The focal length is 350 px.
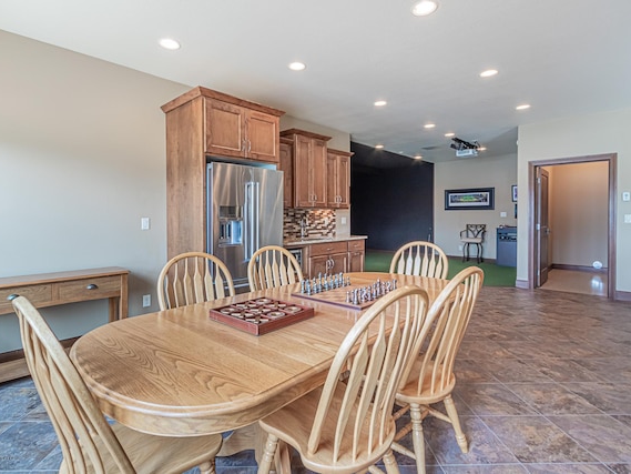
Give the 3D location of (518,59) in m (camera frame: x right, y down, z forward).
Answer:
(1.82, -1.60, 3.23)

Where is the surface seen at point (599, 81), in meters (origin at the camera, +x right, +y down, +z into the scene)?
(2.98, -1.63, 3.80)

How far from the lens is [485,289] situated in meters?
5.71

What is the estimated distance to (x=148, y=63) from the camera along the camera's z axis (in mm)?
3172

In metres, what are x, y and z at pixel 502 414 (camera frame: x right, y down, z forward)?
(1.12, 1.06, 2.14)

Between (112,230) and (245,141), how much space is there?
1531mm

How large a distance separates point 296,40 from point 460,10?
1.20 m

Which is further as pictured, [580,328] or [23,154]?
[580,328]

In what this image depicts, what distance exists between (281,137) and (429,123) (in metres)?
2.43

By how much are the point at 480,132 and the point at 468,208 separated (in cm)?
343

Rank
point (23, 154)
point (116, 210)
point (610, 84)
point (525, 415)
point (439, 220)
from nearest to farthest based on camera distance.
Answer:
point (525, 415), point (23, 154), point (116, 210), point (610, 84), point (439, 220)

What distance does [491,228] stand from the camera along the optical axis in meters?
8.85

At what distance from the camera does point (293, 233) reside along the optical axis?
16.8 ft

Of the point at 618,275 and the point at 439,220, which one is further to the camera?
the point at 439,220

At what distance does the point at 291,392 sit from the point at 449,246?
9.30 m

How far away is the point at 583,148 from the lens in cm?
510

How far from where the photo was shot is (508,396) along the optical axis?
2349 millimetres

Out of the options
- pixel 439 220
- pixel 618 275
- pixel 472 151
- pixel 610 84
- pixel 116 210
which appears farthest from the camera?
pixel 439 220

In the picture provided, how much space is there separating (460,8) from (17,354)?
4201 mm

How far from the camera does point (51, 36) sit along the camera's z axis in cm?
267

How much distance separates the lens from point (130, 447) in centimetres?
115

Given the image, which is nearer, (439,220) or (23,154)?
(23,154)

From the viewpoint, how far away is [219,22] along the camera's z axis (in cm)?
252
